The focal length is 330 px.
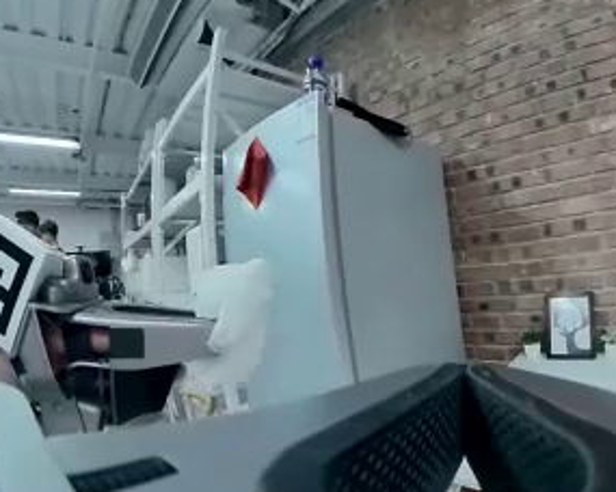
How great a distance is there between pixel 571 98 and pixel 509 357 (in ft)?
2.973

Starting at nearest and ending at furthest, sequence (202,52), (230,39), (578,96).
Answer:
(578,96) → (230,39) → (202,52)

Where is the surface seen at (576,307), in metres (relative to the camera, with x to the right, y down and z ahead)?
(0.744, 0.208, 0.733)

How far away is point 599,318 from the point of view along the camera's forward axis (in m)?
0.690

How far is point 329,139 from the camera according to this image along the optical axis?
0.757 meters

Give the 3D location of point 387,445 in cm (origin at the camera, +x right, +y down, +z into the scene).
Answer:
(1.4, 4.5, 6.9)

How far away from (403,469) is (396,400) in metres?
0.017

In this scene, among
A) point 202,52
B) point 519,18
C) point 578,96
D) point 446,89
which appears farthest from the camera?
point 202,52

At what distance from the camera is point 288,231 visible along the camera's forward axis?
0.823 m

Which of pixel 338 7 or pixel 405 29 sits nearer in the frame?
pixel 405 29

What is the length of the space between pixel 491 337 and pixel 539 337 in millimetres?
194

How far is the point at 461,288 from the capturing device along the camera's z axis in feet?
3.595

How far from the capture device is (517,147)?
0.874 meters

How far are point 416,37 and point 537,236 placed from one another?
1.004 metres

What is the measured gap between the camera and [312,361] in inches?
31.10

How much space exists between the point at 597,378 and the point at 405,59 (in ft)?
4.599

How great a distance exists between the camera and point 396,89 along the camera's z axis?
1.309 metres

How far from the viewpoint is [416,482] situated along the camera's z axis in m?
0.076

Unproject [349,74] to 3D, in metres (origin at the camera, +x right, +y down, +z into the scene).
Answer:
(0.155, -0.868, 1.581)

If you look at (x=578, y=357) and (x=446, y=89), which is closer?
(x=578, y=357)

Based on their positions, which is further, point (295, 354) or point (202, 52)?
point (202, 52)

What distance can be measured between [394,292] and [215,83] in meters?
0.953

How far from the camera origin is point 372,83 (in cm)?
143.4
